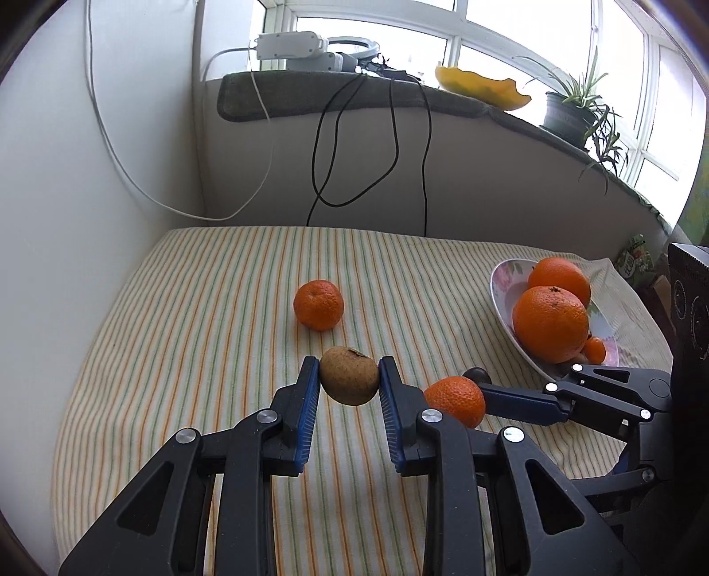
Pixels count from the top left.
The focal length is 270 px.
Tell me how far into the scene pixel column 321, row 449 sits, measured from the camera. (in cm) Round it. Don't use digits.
fourteen centimetres

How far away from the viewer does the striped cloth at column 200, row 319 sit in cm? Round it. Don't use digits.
twenty centimetres

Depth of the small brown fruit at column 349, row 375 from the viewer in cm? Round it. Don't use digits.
eleven centimetres

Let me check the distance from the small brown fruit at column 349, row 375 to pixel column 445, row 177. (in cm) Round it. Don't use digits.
forty-two centimetres

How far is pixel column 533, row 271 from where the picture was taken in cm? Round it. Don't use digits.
twenty-three centimetres

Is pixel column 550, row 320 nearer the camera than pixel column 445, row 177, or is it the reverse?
pixel column 550, row 320

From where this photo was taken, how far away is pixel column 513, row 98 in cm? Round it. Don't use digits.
thirty-one centimetres

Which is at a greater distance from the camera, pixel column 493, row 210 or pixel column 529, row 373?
pixel column 493, row 210

